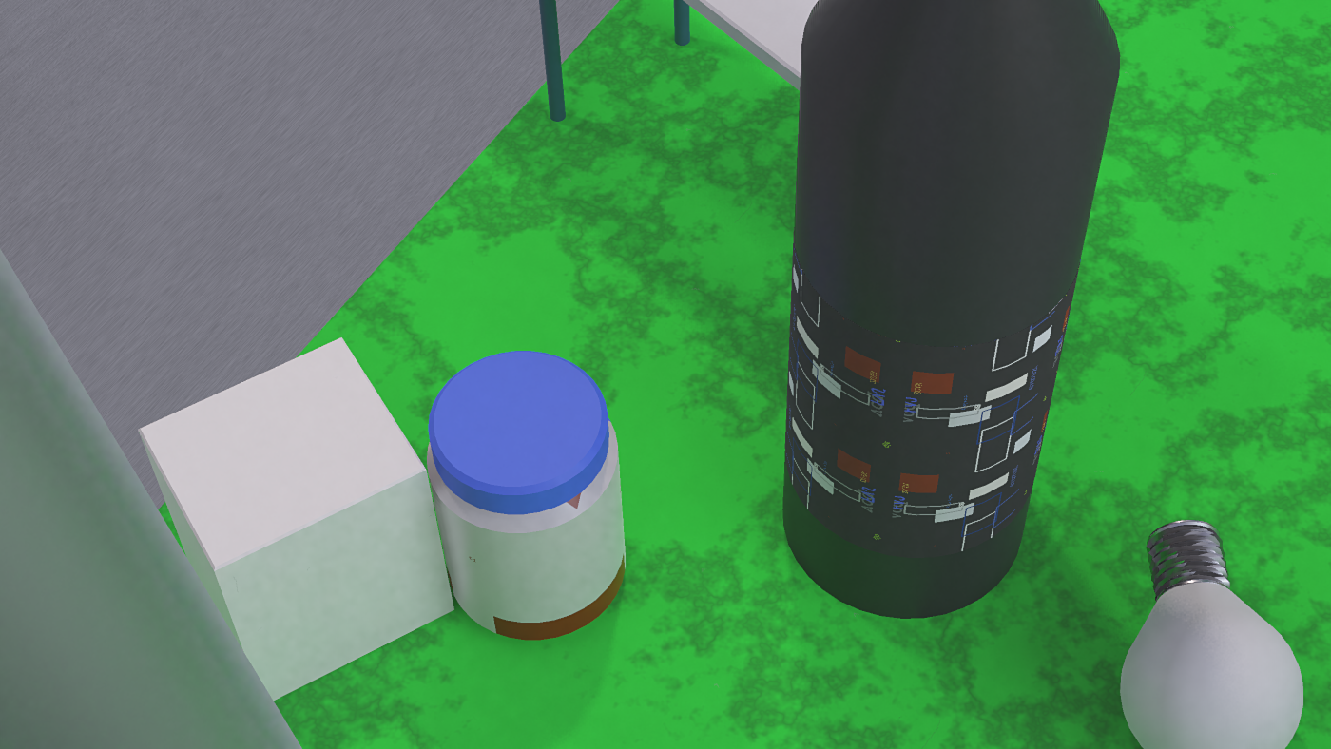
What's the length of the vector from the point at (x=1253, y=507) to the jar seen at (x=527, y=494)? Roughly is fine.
28 cm
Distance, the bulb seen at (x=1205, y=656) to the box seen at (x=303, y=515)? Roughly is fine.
29 cm
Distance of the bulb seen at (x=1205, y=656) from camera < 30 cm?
no
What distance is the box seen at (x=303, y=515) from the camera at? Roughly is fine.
65 cm
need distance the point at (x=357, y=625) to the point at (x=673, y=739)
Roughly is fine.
12 cm
